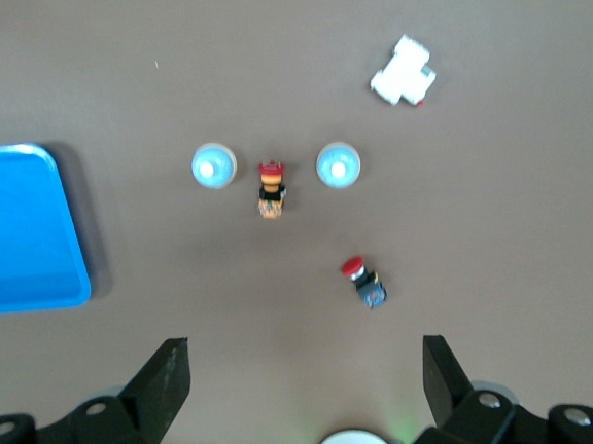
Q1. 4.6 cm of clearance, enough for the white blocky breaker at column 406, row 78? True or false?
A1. false

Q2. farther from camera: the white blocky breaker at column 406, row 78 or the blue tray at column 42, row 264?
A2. blue tray

